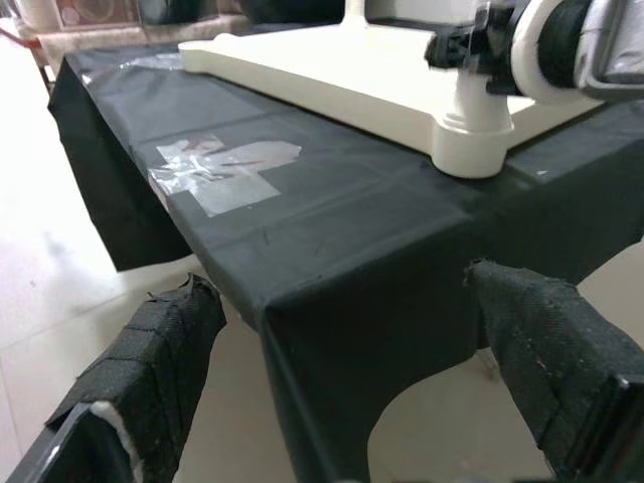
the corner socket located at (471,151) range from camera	0.306 meters
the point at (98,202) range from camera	0.945 meters
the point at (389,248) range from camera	0.249 meters
